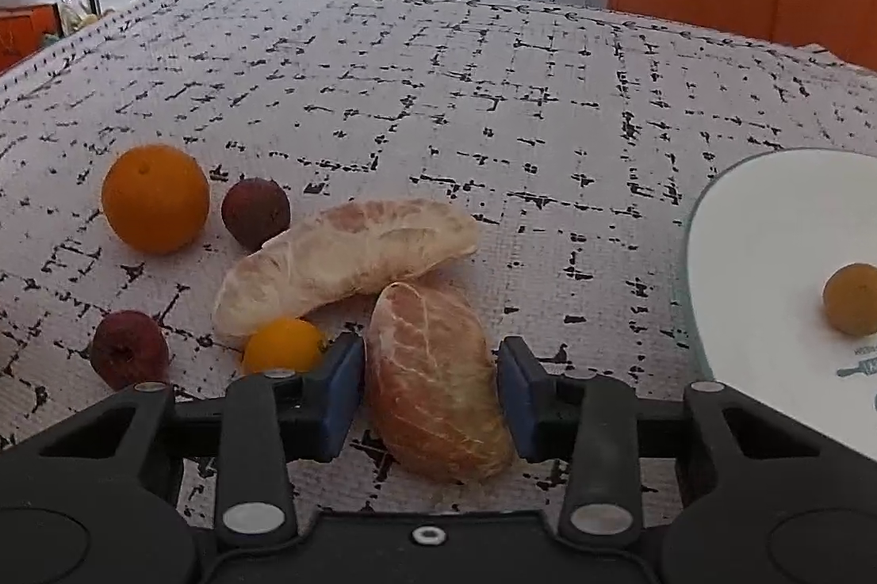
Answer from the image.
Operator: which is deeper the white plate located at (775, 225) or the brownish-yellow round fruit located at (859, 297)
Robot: That's the white plate.
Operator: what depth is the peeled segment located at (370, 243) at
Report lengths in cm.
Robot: The depth is 18.7 cm.
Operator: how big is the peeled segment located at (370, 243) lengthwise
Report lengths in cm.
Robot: close to 8.5 cm
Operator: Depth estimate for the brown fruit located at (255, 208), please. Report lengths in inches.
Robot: Close to 8.0 in.
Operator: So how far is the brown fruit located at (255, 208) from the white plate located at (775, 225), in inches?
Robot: I get 7.3 in.
